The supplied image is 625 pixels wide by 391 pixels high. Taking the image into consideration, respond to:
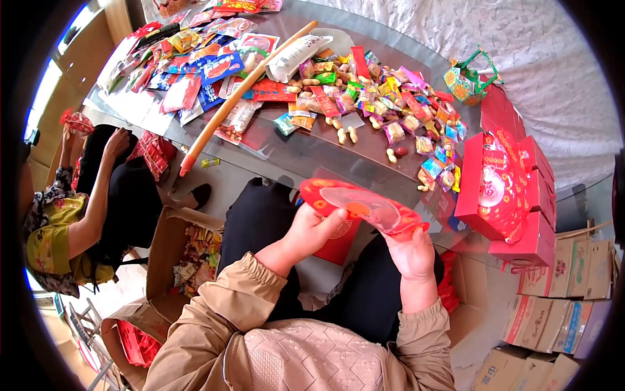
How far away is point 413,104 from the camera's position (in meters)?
0.468

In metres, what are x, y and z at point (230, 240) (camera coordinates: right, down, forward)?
(-0.183, 0.081, 0.354)

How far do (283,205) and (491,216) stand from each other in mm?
538

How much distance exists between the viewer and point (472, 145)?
47.3 centimetres

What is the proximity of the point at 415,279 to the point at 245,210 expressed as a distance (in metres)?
0.334

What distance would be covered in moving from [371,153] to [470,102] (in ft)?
1.779

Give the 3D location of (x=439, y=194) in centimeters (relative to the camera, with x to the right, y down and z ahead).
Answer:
(66.1, -2.5, 101.1)

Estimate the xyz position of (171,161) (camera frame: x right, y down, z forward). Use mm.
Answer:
(-722, -179, 738)

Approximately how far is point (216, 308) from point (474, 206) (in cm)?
59.0

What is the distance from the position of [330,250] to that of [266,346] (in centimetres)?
40.0

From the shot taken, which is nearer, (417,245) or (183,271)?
(417,245)

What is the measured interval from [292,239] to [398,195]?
2.615 ft

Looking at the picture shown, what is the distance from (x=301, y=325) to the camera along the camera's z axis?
1.029ft

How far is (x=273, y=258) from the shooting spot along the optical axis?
0.317 meters

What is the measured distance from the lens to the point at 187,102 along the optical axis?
1.246ft

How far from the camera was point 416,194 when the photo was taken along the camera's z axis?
3.194 feet

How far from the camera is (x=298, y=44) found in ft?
1.330

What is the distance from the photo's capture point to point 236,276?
0.291 meters

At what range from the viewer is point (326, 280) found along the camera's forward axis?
32.38 inches
